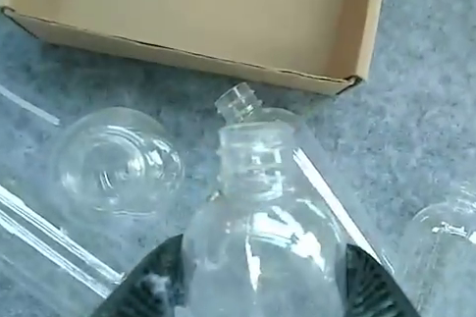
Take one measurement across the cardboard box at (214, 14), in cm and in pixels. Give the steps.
True size: about 15.2 cm
Endpoints: (5, 14), (378, 14)
Apparent size = 378 - 5 = 373 px
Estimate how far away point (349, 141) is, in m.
0.23
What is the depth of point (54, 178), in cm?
21.5
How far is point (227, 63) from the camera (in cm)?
18.8
